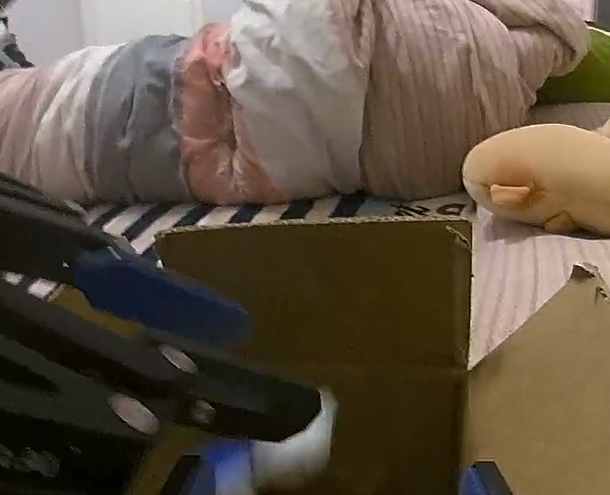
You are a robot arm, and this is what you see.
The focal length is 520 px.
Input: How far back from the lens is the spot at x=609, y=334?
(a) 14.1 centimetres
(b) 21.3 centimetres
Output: a
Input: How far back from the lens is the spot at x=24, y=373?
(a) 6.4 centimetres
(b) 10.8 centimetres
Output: a
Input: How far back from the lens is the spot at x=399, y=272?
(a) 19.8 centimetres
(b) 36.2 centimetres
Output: a
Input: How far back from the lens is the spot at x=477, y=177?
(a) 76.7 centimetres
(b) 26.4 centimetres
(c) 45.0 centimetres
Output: c
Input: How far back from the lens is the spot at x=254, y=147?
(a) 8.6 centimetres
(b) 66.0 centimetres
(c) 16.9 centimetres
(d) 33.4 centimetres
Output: b
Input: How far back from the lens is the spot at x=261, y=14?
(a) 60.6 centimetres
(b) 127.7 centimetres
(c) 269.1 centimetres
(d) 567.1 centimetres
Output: a
